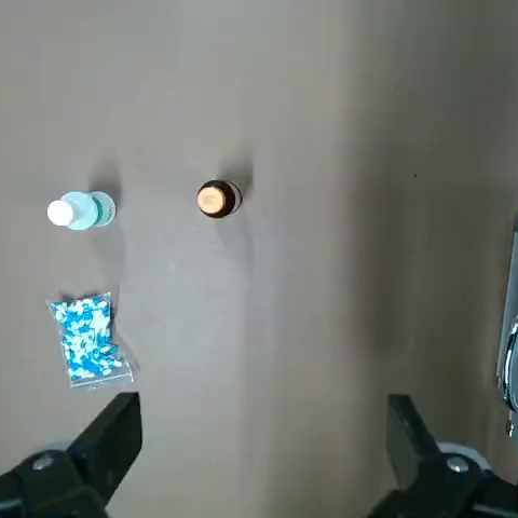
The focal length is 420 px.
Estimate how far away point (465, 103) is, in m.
0.531
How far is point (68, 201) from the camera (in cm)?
47.1
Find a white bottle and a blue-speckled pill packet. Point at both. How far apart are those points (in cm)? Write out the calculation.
White bottle: at (77, 210), depth ≈ 47.5 cm
Blue-speckled pill packet: at (96, 364), depth ≈ 59.1 cm
Gap across the image ≈ 20.5 cm
Depth gap = 59.1 - 47.5 = 11.6 cm
Straight-line distance = √(gap across the image² + depth gap²) = √(20.5² + 11.6²) = 23.6 cm
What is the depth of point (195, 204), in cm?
55.8
